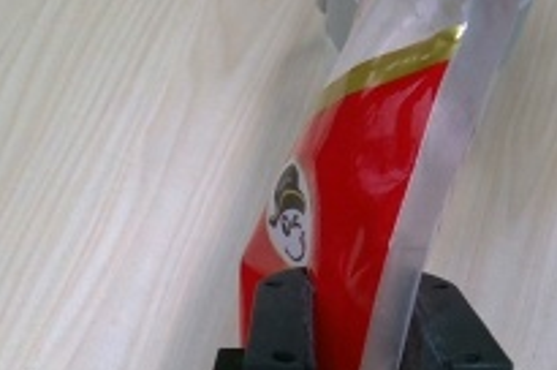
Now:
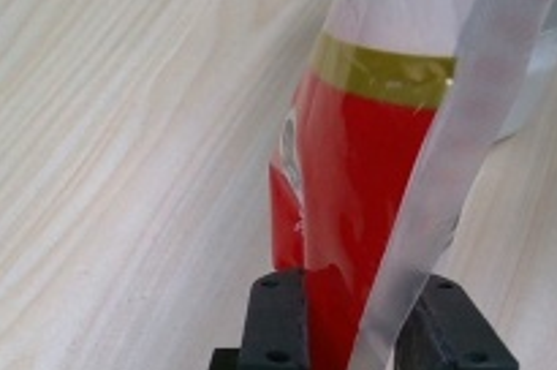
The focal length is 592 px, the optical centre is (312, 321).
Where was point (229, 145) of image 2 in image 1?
[216, 193]
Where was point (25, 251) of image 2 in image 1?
[62, 311]
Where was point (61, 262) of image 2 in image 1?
[92, 317]
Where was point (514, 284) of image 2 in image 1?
[467, 290]
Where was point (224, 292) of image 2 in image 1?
[228, 327]
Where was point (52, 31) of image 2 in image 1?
[47, 101]
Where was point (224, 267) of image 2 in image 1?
[226, 306]
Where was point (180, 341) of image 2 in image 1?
out of view
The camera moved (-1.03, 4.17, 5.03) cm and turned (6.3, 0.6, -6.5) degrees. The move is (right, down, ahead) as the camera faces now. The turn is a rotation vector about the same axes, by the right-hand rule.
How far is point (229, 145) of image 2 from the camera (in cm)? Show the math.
In image 1: (216, 193)
Lens distortion: small
Corrected for the turn = (216, 193) rotated by (-6.3, -0.6, 6.5) degrees = (223, 249)
Parallax in y = 249 - 145 = 104 px
Pixels from centre = 249 - 321 = -72 px
Depth = (focal length · move down - pixels from centre · move ahead) / parallax = (592 · 4.17 - (-72) · 5.03) / 104 = (2468.64 - (-362.16)) / 104 = 2830.8 / 104 = 27.2 cm
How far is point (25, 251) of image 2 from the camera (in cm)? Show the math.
In image 1: (62, 311)
Lens distortion: small
Corrected for the turn = (62, 311) rotated by (-6.3, -0.6, 6.5) degrees = (53, 347)
Parallax in y = 347 - 251 = 96 px
Pixels from centre = 347 - 321 = 26 px
Depth = (focal length · move down - pixels from centre · move ahead) / parallax = (592 · 4.17 - 26 · 5.03) / 96 = (2468.64 - 130.78) / 96 = 2337.86 / 96 = 24.4 cm
